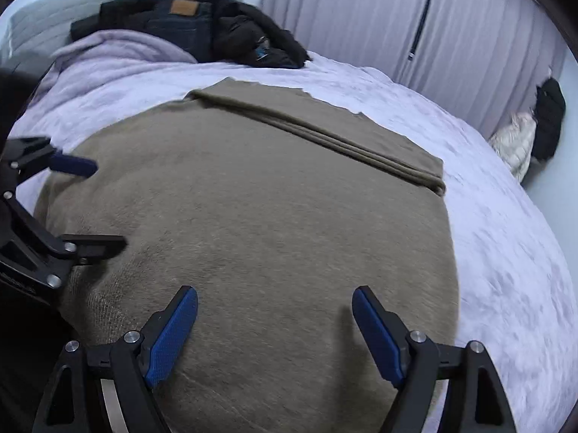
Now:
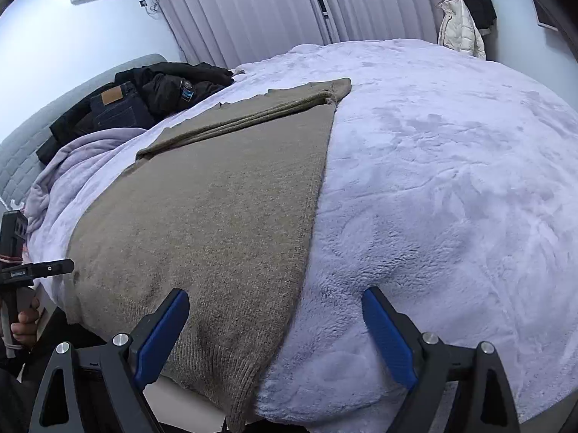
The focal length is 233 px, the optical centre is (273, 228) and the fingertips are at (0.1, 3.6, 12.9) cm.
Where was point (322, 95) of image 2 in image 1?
[437, 182]
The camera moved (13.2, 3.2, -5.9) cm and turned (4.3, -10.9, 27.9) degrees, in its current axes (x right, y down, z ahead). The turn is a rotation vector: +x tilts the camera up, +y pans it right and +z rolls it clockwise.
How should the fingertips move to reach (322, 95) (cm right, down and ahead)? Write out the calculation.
In image 1: (437, 182)
Lens distortion: too large to triangulate
Depth by eye ≈ 26.3 cm
Right of the camera ≈ 6.5 cm
Down from the camera ≈ -17.4 cm
From the fingertips = (right, down, depth) - fingertips = (6.5, -17.4, 26.3) - (0.1, 3.6, 12.9) = (6.4, -21.0, 13.4) cm
Between the fingers? no
